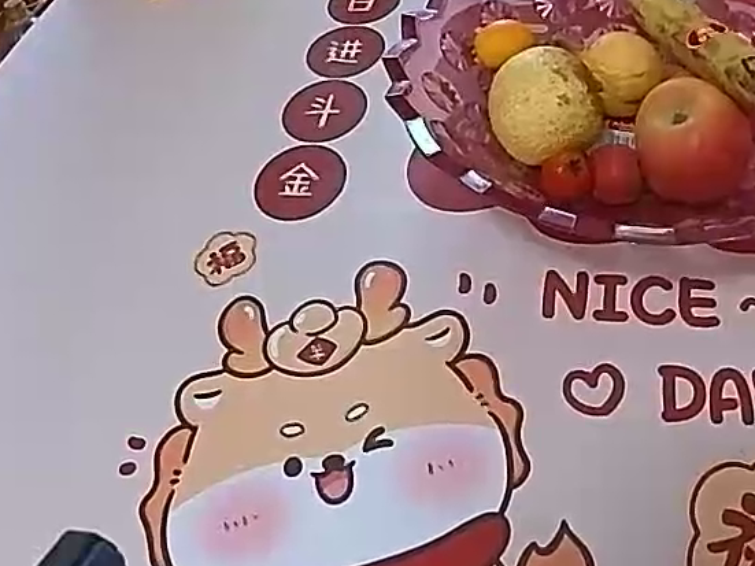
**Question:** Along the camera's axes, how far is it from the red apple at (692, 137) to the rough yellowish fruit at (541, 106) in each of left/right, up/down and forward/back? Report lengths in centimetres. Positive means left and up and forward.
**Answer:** +7.7, +1.8, +1.2

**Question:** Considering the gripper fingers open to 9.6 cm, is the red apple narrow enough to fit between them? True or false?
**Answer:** true

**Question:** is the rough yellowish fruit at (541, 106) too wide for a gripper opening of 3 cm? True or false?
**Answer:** true

